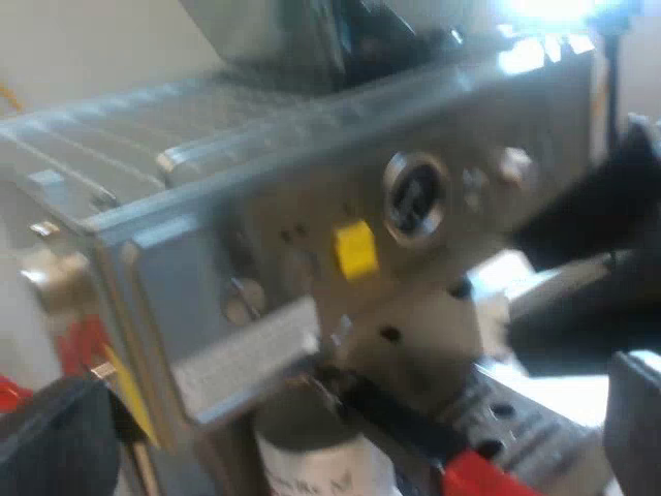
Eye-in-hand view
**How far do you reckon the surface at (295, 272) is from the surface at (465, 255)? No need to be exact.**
About 119 mm, straight-line.

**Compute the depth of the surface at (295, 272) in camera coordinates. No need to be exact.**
Roughly 272 mm.

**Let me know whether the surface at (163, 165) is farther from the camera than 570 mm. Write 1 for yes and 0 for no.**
0

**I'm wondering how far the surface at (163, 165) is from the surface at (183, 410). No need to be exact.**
My estimate is 98 mm.

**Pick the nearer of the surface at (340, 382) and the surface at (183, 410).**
The surface at (183, 410) is nearer.

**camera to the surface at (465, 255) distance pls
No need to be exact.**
I'd estimate 350 mm.

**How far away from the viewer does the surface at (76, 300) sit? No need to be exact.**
I'd say 280 mm.

